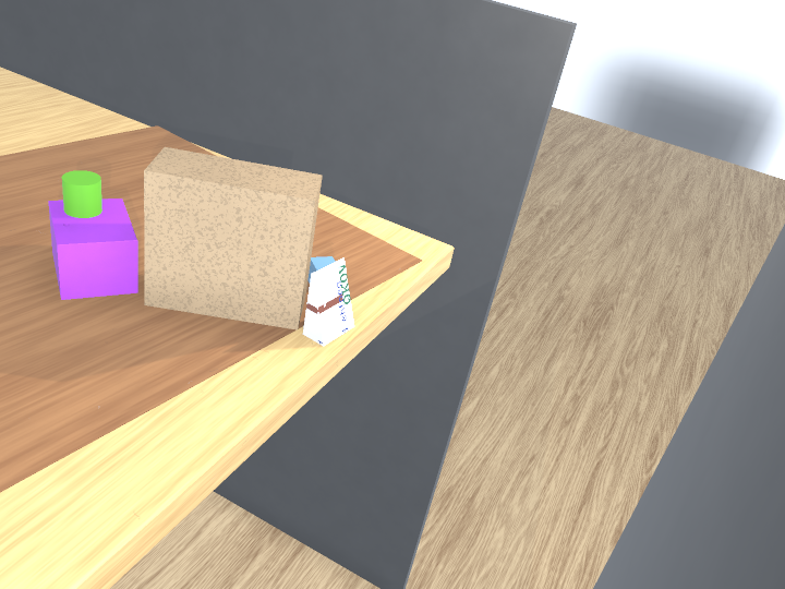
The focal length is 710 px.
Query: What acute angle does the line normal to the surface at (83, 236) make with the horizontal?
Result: about 90°
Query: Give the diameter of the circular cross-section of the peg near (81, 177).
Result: about 1.2 inches
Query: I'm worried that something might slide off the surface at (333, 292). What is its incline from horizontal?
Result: about 69°
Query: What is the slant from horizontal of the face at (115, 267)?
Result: about 90°
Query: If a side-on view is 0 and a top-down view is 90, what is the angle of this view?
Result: about 31°
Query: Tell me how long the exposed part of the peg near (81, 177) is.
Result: about 1.2 inches
